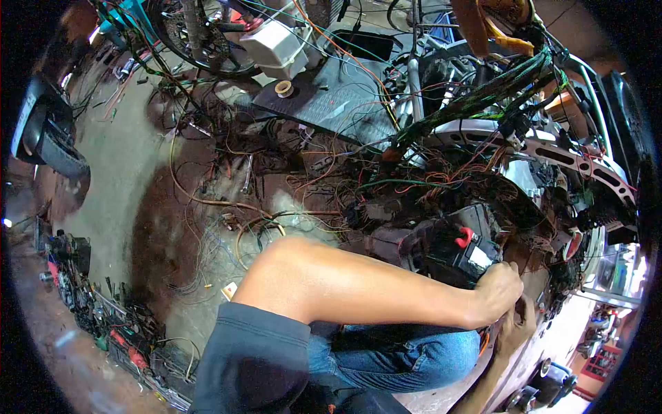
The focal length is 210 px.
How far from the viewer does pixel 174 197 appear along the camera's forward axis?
0.592 m

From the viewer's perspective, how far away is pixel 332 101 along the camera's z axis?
16.08 inches

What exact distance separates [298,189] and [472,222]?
0.493 metres

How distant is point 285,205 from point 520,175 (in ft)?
2.100

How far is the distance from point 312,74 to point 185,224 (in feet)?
1.982

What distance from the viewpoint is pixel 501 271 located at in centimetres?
23.0

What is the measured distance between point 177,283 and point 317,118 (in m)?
0.705

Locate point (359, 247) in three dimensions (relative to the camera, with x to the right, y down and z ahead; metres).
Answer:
(0.087, 0.123, 0.650)

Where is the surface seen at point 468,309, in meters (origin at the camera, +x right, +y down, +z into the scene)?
(0.177, 0.131, 0.207)

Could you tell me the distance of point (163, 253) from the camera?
0.574 m

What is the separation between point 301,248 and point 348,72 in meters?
0.426

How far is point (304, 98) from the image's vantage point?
0.419m

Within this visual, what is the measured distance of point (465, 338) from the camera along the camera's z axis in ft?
0.687

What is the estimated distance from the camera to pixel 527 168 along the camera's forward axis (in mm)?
329

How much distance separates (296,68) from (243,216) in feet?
1.590

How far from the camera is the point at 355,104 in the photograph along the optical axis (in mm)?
396

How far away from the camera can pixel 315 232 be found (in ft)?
2.091

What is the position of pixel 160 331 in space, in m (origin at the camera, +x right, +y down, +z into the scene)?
(-0.690, 0.501, 0.533)
